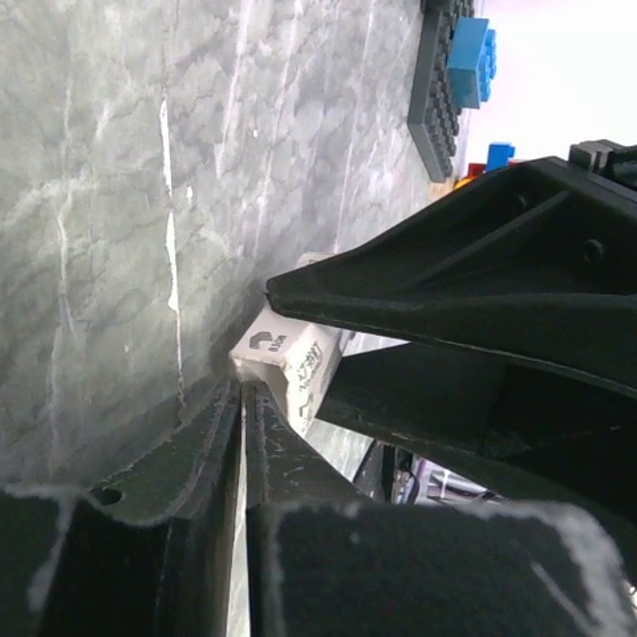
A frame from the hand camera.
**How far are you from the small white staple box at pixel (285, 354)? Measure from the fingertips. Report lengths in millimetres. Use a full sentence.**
The small white staple box at pixel (285, 354) is located 17 mm from the end effector's fingertips.

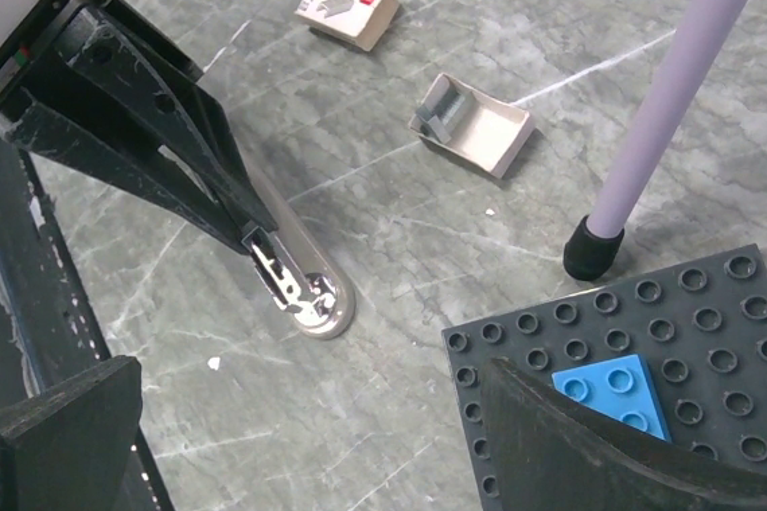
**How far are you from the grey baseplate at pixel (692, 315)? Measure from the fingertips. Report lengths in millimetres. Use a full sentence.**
The grey baseplate at pixel (692, 315) is located 165 mm from the end effector's fingertips.

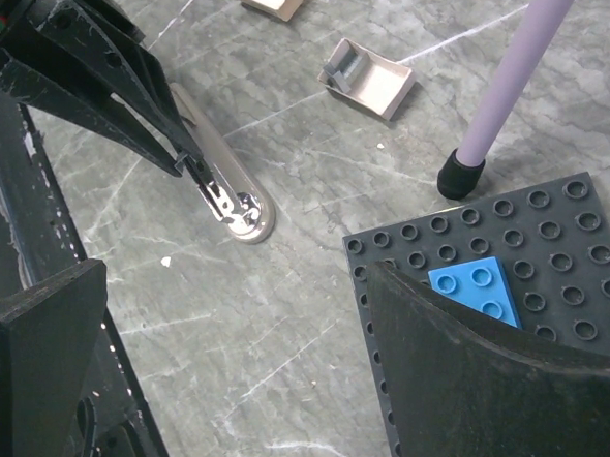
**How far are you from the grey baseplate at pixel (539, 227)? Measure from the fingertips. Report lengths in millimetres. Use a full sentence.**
The grey baseplate at pixel (539, 227) is located 165 mm from the end effector's fingertips.

